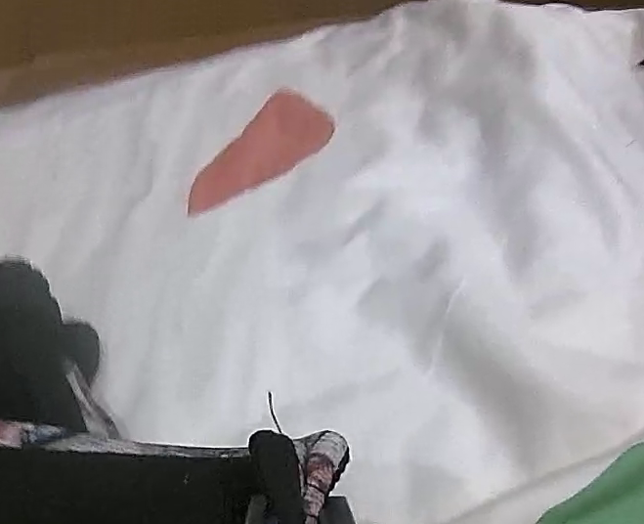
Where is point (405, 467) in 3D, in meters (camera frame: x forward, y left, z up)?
(0.201, -0.024, -0.060)

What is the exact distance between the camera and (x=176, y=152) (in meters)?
0.345

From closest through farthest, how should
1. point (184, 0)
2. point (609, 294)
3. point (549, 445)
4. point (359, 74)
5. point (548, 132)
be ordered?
point (549, 445)
point (609, 294)
point (548, 132)
point (359, 74)
point (184, 0)

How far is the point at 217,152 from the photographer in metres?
0.336

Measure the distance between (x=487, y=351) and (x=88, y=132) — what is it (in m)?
0.266

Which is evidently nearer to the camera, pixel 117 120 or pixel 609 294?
pixel 609 294

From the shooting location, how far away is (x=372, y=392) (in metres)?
0.222

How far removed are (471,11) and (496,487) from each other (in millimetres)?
233

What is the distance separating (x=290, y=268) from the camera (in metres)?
0.269

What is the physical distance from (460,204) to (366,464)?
0.360 feet

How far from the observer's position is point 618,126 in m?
0.274

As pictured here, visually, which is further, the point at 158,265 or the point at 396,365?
the point at 158,265

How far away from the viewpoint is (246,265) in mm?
277

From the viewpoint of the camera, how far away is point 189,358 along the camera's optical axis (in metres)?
0.252

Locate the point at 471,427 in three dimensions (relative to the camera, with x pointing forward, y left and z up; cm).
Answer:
(20.4, -4.4, -4.8)

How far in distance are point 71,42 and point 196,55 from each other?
12.7 centimetres

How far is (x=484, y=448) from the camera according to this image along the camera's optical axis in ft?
0.649

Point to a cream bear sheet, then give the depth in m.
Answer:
(504, 266), 0.240 m
